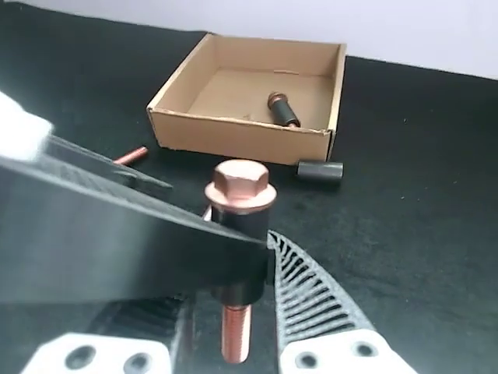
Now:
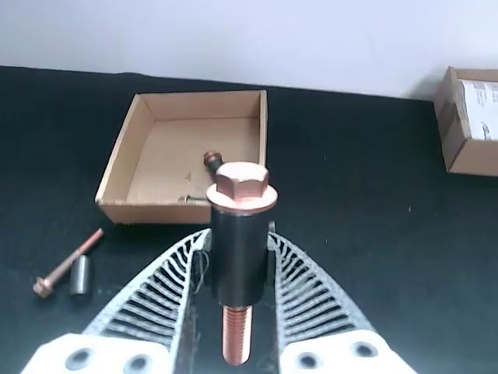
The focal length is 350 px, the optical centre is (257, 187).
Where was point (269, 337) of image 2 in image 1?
hidden
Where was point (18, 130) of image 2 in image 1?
[83, 62]
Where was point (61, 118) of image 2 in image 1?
[127, 57]
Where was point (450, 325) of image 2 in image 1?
out of view
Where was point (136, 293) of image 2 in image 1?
on the gripper
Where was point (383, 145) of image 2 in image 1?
[480, 115]
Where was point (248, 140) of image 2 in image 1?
[319, 94]
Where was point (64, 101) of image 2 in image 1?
[133, 46]
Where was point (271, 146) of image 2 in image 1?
[344, 102]
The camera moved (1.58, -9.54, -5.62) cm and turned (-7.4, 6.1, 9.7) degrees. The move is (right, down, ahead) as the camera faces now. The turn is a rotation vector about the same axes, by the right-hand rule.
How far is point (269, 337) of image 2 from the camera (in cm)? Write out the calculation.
Match in image 1: hidden, so can't triangulate
Depth by eye ≈ 28.1 cm
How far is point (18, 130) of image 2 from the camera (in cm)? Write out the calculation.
Match in image 1: (83, 62)
Lens distortion: small
With the camera's turn undone = (83, 62) rotated by (7.4, -6.1, -9.7) degrees = (-3, 37)
Parallax in y = 37 - 130 = -93 px
Pixels from centre = 37 - 187 = -150 px
Depth = (focal length · move down - pixels from centre · move ahead) / parallax = (350 · (-9.54) - (-150) · (-5.62)) / (-93) = (-3339 - 843) / (-93) = -4182 / (-93) = 45.0 cm
